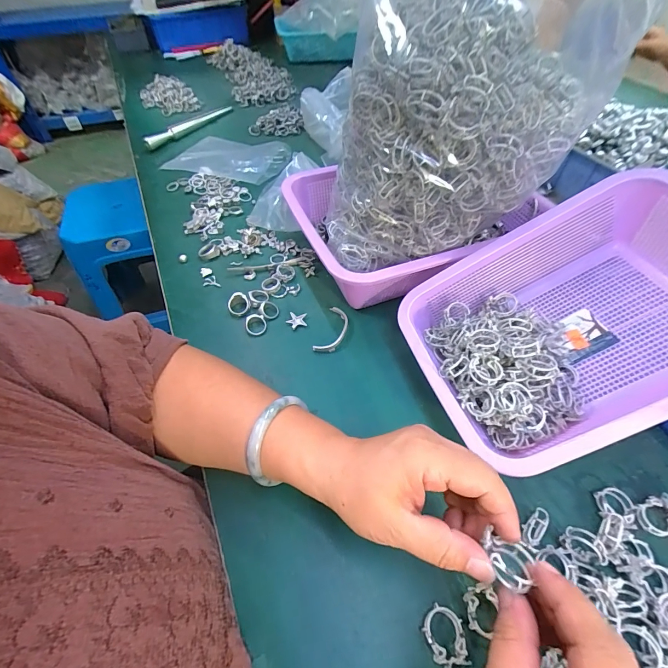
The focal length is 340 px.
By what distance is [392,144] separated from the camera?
0.286 metres

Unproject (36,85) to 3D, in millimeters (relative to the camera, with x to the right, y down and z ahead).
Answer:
(-1584, -1327, 1834)

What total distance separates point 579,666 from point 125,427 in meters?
0.269

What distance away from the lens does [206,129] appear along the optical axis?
69.3cm

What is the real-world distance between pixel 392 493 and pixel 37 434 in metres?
0.185

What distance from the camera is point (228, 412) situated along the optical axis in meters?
0.258

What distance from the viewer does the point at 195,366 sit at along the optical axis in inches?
11.07

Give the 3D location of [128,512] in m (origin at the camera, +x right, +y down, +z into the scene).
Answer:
(-0.108, 0.094, 0.181)

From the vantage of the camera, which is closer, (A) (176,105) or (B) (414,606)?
(B) (414,606)

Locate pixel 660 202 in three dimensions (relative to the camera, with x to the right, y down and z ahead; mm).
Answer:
(290, -117, 305)

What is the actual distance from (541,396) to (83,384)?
334 mm

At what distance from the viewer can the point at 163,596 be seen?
0.555ft

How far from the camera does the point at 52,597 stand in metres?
0.137

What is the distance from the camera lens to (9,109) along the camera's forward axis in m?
1.786

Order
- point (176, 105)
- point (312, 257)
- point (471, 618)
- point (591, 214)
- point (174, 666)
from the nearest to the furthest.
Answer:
point (174, 666)
point (471, 618)
point (591, 214)
point (312, 257)
point (176, 105)

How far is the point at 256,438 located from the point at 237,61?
1.003 meters

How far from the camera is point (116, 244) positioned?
2.957 ft

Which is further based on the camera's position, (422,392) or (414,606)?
(422,392)

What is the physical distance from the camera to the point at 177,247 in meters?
0.473

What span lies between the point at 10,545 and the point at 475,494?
0.211m

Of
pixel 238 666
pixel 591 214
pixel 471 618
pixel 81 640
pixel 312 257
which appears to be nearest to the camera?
pixel 81 640

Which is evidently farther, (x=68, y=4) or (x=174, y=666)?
(x=68, y=4)

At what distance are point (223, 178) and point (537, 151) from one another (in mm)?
467
